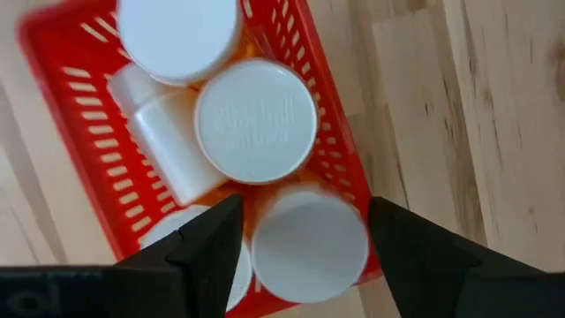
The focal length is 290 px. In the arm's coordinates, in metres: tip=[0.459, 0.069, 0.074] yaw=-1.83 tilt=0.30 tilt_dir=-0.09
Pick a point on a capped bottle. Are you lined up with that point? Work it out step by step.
Capped bottle: at (308, 245)
Spot straight below the gripper: (311, 211)
Gap right in the picture ≈ -0.001 m
Gap up in the picture ≈ -0.013 m
Picture right, in the arm's axes = (cos(yaw), sin(yaw)) = (cos(-1.83), sin(-1.83)) = (-0.256, -0.967)
Picture up, in the arm's axes = (-sin(yaw), cos(yaw)) = (0.967, -0.256)
Move = gap right · picture right + gap up · picture up = -0.001 · (-0.256, -0.967) + (-0.013) · (0.967, -0.256) = (-0.012, 0.004) m
Target = tip + move = (0.459, 0.069) + (-0.012, 0.004) = (0.447, 0.073) m
Distance to move = √((-0.012)² + 0.004²) = 0.013 m
Lined up (within 0.02 m)? 0.013 < 0.02, so yes
